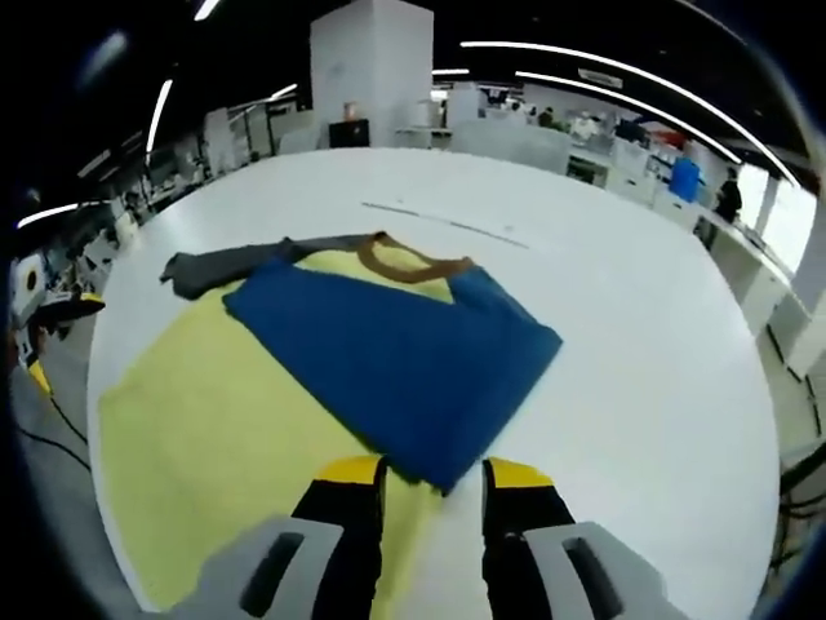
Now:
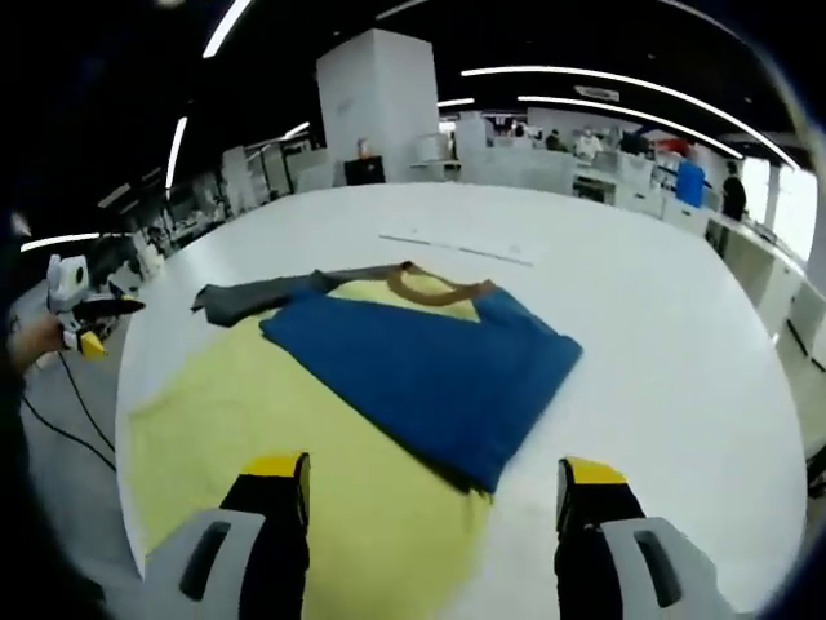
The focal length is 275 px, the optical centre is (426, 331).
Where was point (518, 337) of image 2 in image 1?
[494, 324]
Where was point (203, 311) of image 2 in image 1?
[171, 282]
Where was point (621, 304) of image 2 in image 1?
[606, 294]
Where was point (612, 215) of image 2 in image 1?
[603, 199]
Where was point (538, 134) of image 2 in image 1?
[532, 110]
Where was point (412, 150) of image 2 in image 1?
[400, 115]
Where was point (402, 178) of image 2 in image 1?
[387, 143]
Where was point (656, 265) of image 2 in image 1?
[644, 256]
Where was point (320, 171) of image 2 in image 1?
[304, 133]
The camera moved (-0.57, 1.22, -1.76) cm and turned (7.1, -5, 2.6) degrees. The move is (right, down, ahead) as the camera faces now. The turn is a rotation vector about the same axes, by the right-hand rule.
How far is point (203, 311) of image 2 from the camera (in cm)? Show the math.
Same point in image 1: (171, 282)
Lens distortion: too large to triangulate
Depth: about 36.3 cm
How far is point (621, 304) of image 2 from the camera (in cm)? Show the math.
Same point in image 1: (606, 294)
Lens distortion: too large to triangulate
Depth: about 26.3 cm
